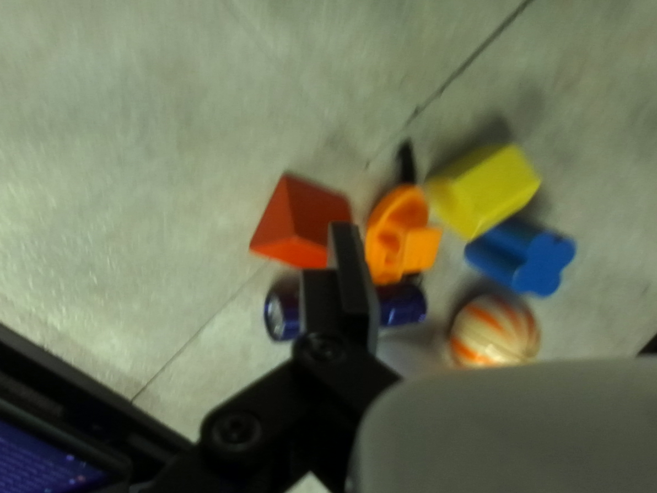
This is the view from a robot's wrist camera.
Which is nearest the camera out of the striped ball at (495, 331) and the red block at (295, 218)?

The red block.

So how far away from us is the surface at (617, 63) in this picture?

35.7 cm.

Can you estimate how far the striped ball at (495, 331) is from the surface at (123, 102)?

23.3 cm.

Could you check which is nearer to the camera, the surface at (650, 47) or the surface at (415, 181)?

The surface at (415, 181).

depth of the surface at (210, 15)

24.1 cm.

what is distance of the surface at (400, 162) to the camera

31.2 cm.

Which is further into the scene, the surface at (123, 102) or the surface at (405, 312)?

The surface at (405, 312).

